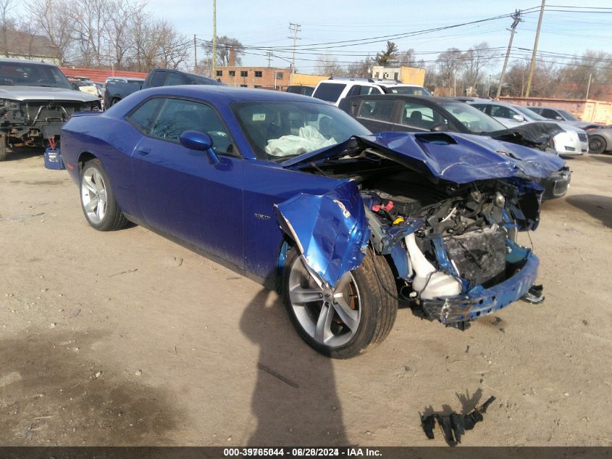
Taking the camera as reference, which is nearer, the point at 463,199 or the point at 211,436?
the point at 211,436

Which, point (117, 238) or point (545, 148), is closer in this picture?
point (117, 238)

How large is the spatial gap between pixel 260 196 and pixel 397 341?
4.65ft

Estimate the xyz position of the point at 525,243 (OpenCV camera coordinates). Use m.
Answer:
(2.57, 0.16, 5.24)

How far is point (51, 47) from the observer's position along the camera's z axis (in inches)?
1496

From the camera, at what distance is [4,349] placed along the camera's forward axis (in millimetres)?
2902

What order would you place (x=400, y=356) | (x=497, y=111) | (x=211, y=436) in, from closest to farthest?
(x=211, y=436)
(x=400, y=356)
(x=497, y=111)

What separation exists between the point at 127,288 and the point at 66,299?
46 cm

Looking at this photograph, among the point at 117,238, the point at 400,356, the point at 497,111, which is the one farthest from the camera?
the point at 497,111

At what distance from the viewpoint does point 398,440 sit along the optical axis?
2311 millimetres

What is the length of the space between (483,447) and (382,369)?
0.75m

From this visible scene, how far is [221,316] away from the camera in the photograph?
344 centimetres

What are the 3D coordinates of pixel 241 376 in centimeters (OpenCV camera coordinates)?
(-40, 90, 275)

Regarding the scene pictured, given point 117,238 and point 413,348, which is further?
point 117,238

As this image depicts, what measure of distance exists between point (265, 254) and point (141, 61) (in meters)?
42.5

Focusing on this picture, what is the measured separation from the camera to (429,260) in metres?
2.95

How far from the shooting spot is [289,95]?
4430mm

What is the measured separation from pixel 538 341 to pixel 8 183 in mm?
7675

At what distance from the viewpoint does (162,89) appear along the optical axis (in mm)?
4391

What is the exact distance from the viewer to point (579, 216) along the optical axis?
22.4 ft

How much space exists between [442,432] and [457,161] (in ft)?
5.16

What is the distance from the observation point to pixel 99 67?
42.3m

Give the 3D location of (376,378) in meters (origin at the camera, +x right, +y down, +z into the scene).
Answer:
(0.44, 0.92, 2.78)
